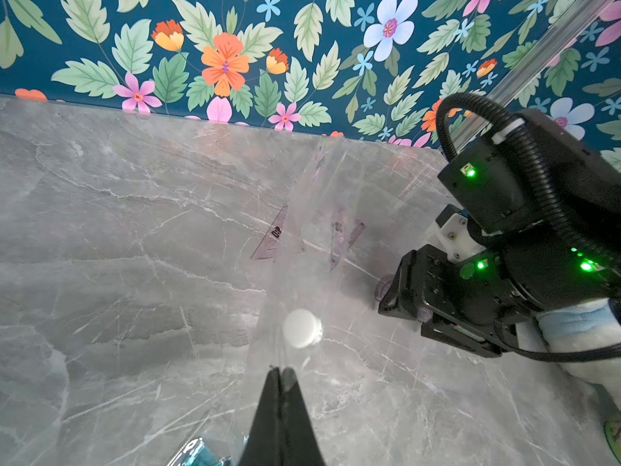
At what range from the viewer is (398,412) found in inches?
11.51

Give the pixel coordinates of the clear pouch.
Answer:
[311, 283]

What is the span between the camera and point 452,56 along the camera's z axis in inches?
20.53

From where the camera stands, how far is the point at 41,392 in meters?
0.180

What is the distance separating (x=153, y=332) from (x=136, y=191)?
6.47 inches

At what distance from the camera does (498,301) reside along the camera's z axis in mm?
215

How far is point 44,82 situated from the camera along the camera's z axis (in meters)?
0.319

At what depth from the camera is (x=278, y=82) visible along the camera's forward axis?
43.8cm

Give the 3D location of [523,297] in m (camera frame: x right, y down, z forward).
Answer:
(0.147, 0.043, 0.197)

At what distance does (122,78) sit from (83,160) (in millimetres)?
138

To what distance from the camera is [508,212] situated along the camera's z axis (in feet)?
0.596

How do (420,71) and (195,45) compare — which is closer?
(195,45)

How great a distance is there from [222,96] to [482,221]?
0.405 metres

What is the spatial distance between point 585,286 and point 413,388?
0.683 ft

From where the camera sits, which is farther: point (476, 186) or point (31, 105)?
point (31, 105)

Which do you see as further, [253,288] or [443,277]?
[253,288]

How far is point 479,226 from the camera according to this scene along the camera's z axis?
209mm

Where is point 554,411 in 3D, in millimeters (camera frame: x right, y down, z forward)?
(332, 229, 390)
